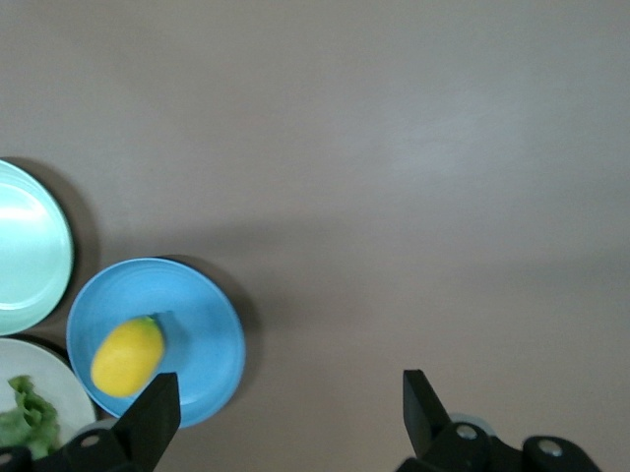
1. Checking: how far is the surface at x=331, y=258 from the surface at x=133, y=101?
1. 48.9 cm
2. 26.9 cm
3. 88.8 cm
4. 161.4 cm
2
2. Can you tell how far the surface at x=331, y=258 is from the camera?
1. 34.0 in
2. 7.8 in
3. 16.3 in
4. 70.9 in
3
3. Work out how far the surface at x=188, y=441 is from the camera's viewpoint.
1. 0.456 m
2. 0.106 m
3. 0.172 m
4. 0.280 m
1
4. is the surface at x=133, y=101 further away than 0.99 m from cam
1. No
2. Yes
1
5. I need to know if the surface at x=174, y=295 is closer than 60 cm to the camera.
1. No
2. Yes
2
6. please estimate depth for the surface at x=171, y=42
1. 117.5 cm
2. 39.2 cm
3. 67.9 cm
2
